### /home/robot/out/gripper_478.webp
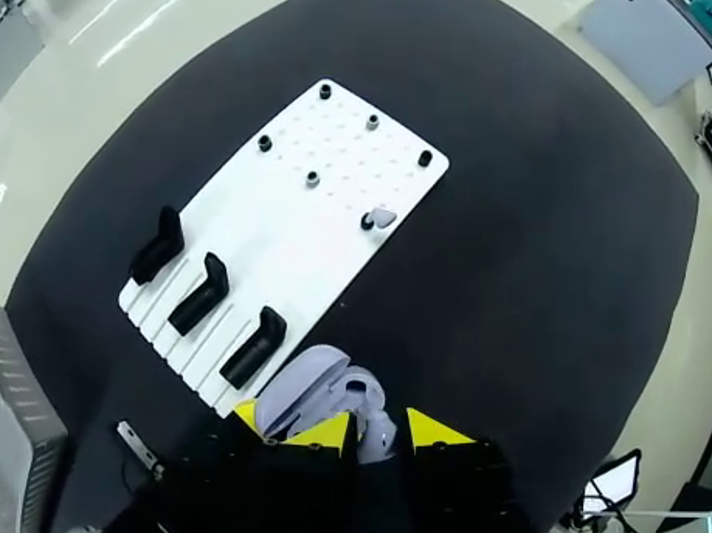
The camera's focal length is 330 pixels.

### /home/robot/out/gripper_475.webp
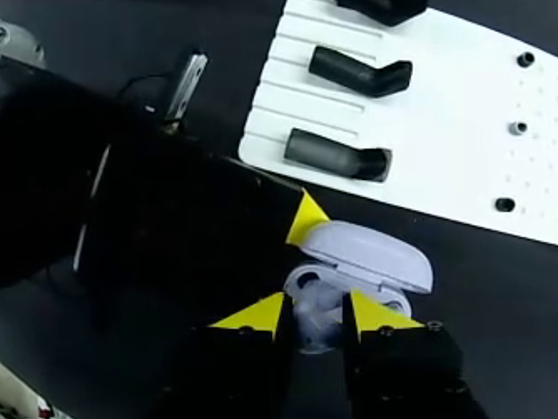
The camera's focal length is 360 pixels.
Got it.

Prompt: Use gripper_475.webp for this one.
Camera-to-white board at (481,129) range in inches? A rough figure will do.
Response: approx. 9 inches

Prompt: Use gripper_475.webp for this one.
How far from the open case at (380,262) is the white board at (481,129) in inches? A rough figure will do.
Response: approx. 7 inches

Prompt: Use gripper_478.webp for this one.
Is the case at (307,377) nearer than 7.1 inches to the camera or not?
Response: yep

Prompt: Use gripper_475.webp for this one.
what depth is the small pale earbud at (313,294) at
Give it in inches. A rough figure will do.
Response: approx. 5 inches

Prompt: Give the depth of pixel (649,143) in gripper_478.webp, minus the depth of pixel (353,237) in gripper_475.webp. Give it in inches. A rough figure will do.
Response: 8 inches

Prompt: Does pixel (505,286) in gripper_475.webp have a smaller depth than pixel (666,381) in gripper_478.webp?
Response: yep

